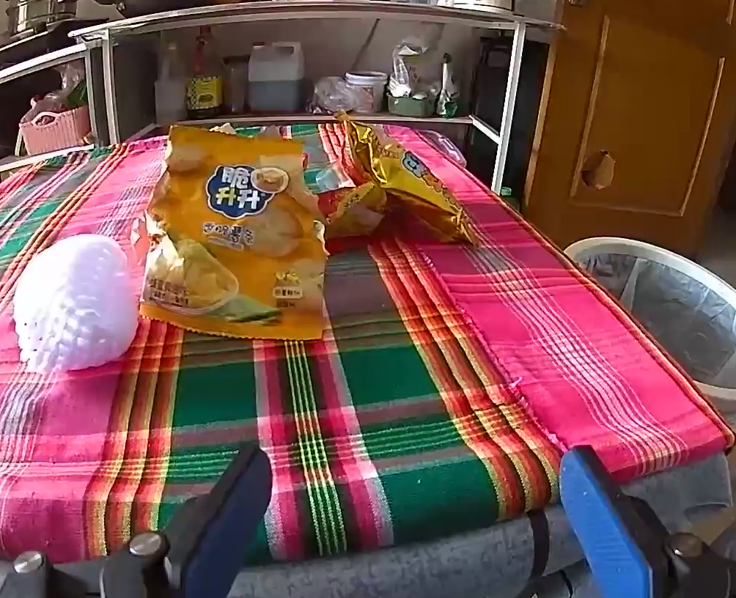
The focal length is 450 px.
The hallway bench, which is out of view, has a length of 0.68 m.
Work out how far the gold wrapper at pixel (398, 179) is from the camera's viewpoint. Use centimetres.
28.0 centimetres.
The spot at (347, 100) vs the yellow chip bag at pixel (229, 237): is the first one farther from the camera?
Yes.
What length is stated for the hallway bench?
0.68 m
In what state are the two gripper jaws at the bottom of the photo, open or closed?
The gripper jaws are open.
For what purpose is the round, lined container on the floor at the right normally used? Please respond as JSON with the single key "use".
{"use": "holding rubbish"}
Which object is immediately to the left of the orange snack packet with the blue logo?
The white foam-net object
Camera-to-table at pixel (391, 412) range in centimetres?
17.5 centimetres.
